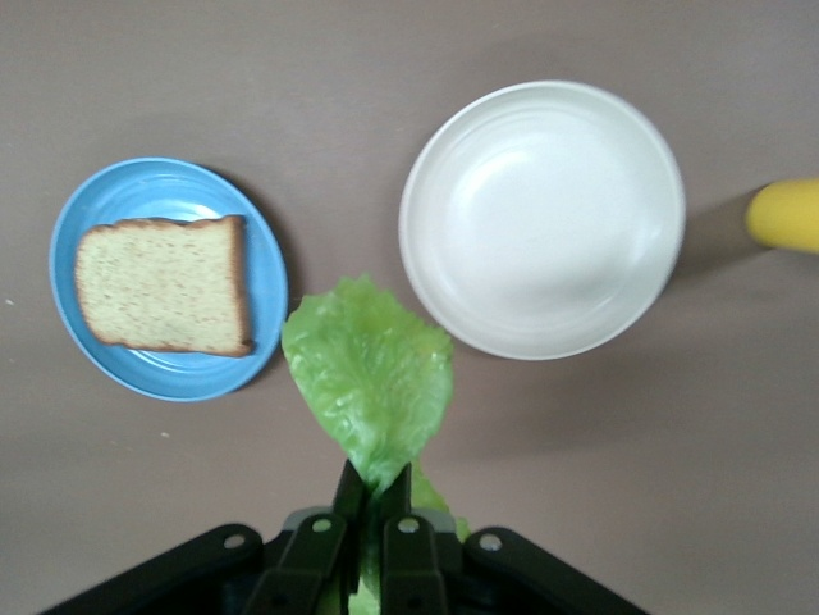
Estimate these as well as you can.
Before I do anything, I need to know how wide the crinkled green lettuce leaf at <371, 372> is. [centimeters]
4.7 centimeters
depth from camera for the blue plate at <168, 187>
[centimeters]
38.7 centimeters
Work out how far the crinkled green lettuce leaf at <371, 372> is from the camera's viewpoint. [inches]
6.0 inches
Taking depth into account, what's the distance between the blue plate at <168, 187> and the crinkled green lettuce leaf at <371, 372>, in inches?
12.5 inches
